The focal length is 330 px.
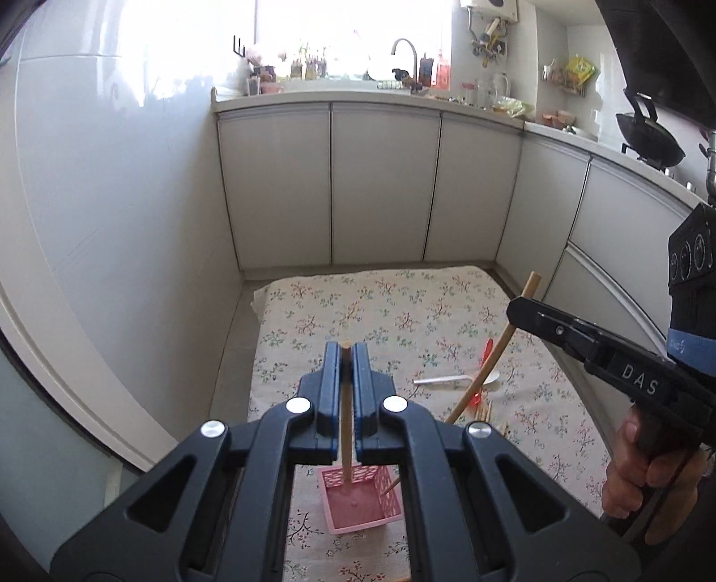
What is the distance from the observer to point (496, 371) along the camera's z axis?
42.3 centimetres

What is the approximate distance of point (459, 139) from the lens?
834mm

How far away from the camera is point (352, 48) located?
40.84 inches

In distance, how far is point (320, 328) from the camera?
515mm

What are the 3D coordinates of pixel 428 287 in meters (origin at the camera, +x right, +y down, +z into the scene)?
(0.192, 0.013, 0.610)

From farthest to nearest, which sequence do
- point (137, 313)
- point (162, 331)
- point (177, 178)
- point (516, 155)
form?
point (516, 155) → point (177, 178) → point (162, 331) → point (137, 313)

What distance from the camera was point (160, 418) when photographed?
402 mm

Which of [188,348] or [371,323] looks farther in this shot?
[188,348]

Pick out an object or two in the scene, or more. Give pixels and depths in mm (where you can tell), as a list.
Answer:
- floral tablecloth (403, 308): 561 mm
- pink perforated basket (358, 502): 256 mm
- wooden chopstick (346, 443)
- white wall (112, 201)

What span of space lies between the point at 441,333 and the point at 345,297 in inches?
8.44

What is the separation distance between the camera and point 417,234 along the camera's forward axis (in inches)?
41.25

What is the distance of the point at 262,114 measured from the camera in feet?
2.413

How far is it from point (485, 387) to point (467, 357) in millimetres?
74

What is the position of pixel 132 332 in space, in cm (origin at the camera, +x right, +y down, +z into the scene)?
(-36.9, 8.8, 36.9)

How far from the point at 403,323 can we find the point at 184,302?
507 millimetres

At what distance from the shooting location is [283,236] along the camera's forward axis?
3.268ft

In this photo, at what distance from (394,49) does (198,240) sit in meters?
1.060

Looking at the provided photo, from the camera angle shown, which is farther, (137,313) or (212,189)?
(212,189)
